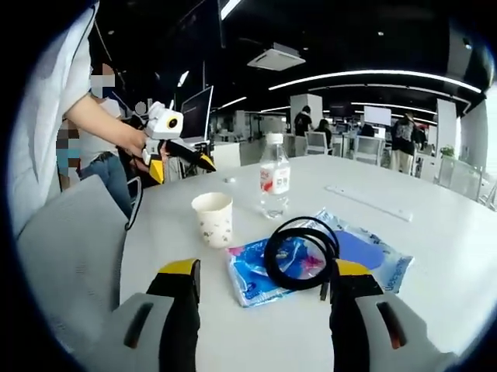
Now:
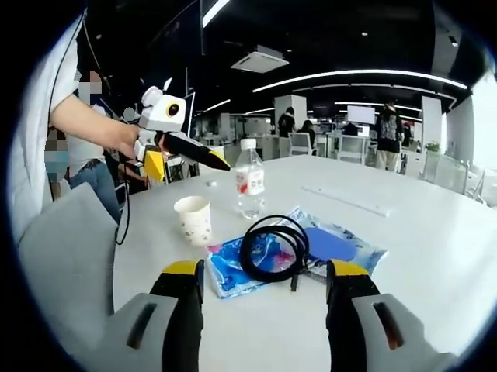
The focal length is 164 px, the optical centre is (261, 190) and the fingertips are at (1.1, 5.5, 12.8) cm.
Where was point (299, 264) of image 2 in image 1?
[329, 271]
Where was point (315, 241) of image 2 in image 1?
[344, 245]
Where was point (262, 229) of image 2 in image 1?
[289, 231]
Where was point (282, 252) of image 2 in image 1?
[309, 256]
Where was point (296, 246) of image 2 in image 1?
[326, 251]
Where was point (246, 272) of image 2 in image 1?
[271, 278]
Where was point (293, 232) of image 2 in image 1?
[322, 236]
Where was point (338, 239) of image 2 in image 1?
[366, 243]
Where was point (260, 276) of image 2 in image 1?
[287, 283]
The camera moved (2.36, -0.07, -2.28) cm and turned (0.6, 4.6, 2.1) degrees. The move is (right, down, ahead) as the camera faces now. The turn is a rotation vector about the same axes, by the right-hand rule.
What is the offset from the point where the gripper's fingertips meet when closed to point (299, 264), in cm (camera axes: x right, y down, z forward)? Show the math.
Same point in image 1: (329, 271)
Lens distortion: too large to triangulate
Estimated depth ≈ 20.1 cm
Right of the camera ≈ 5.1 cm
Down from the camera ≈ 10.1 cm
From the fingertips = (right, down, depth) − fingertips = (5.1, 10.1, 20.1) − (1.1, 5.5, 12.8) = (4.0, 4.6, 7.3) cm
If I closed now, would that point be between the fingertips? no
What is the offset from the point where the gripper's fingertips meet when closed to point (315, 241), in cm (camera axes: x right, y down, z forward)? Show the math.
Same point in image 1: (344, 245)
Lens distortion: too large to triangulate
Estimated depth ≈ 26.3 cm
Right of the camera ≈ 9.3 cm
Down from the camera ≈ 8.9 cm
From the fingertips = (right, down, depth) − fingertips = (9.3, 8.9, 26.3) − (1.1, 5.5, 12.8) = (8.2, 3.4, 13.5) cm
If I closed now, would that point be between the fingertips? no
